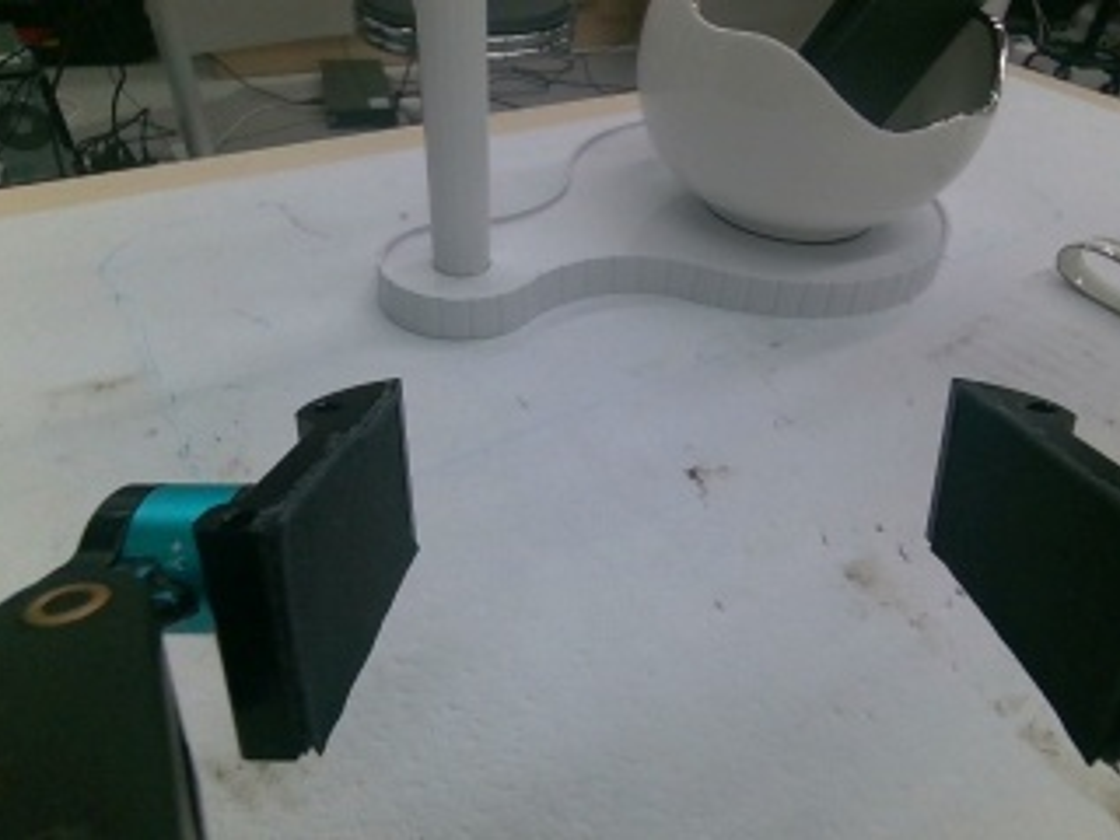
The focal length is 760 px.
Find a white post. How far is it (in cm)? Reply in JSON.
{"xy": [460, 36], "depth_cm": 21.6}
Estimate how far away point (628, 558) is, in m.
0.19
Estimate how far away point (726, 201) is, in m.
0.28
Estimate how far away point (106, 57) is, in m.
2.08
